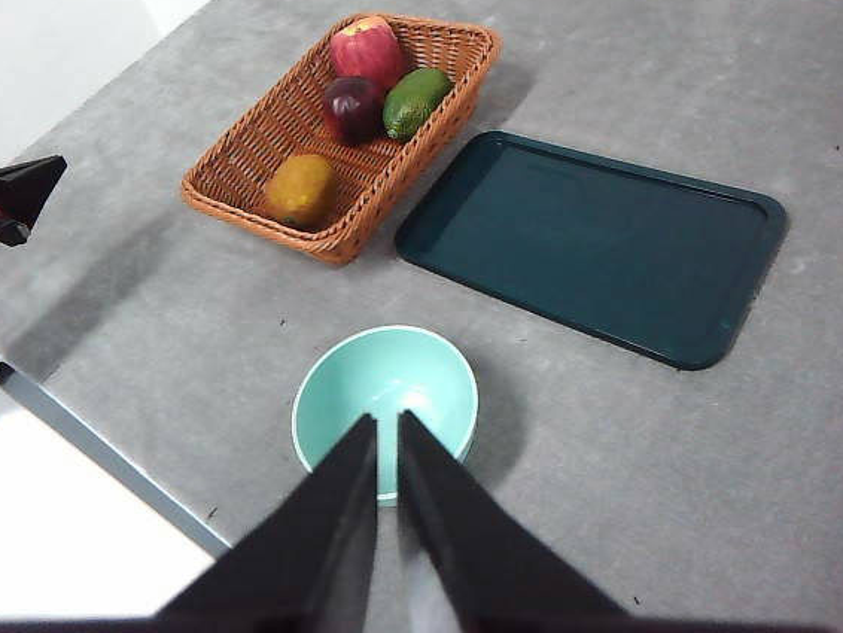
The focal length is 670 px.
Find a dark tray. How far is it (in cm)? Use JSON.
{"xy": [648, 259], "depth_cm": 49.6}
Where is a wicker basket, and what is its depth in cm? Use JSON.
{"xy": [221, 186], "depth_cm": 61.7}
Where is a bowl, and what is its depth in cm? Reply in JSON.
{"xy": [387, 371], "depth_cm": 46.9}
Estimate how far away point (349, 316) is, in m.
0.537
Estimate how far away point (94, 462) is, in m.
0.511
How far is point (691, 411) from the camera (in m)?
0.423
